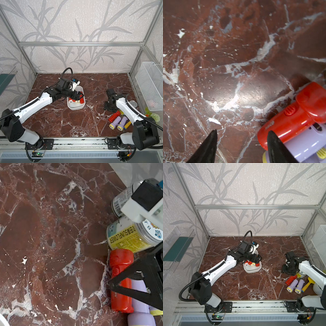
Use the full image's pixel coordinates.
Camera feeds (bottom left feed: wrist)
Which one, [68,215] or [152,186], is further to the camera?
[68,215]

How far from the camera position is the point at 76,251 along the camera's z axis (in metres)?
0.410

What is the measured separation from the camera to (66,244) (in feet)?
1.310

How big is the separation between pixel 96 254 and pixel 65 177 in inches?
7.57

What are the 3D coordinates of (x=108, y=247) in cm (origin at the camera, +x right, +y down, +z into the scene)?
(5.6, 0.9, 47.6)

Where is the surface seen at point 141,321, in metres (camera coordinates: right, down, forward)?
(0.107, 0.141, 0.400)

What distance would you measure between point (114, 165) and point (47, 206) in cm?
35.8

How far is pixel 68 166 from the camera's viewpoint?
0.491 m

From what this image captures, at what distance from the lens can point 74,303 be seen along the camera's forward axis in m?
0.361

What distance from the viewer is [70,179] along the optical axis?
48.0cm

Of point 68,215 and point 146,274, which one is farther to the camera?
point 68,215

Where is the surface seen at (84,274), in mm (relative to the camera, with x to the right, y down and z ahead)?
(3, 60, 401)

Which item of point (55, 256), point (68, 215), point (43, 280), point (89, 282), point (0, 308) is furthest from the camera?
point (68, 215)

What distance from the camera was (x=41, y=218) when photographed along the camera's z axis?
382mm

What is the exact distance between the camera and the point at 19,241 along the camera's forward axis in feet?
1.077

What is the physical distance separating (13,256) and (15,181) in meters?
0.160

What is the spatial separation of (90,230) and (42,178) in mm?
160

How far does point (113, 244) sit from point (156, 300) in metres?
0.212

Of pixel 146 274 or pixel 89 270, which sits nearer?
pixel 146 274

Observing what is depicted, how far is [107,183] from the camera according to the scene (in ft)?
1.859

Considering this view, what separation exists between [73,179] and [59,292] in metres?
0.277

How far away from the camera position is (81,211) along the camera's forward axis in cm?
46.3

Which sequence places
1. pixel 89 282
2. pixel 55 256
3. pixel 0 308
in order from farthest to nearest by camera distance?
pixel 89 282 → pixel 55 256 → pixel 0 308
